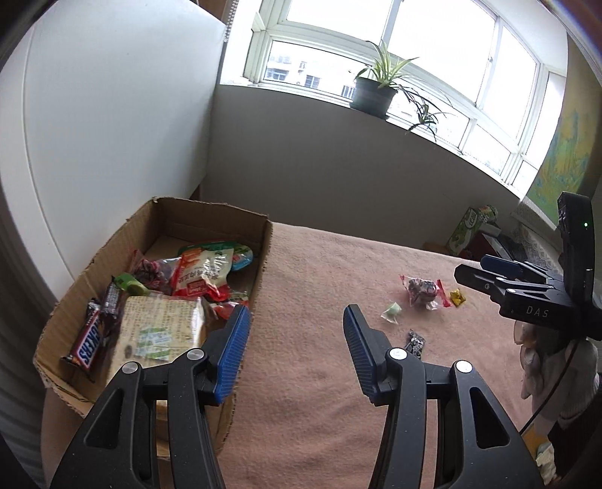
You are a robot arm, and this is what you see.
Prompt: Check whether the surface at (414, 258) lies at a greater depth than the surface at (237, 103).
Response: No.

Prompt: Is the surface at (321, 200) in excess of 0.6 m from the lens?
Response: Yes.

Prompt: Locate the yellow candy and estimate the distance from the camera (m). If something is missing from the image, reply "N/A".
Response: (458, 297), 0.329 m

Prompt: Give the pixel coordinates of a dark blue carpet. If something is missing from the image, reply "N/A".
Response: N/A

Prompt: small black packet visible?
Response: Yes.

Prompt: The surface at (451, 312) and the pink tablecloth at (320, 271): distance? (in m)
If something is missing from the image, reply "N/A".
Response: 0.234 m.

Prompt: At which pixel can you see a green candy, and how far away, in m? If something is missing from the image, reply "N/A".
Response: (392, 312), 0.275 m

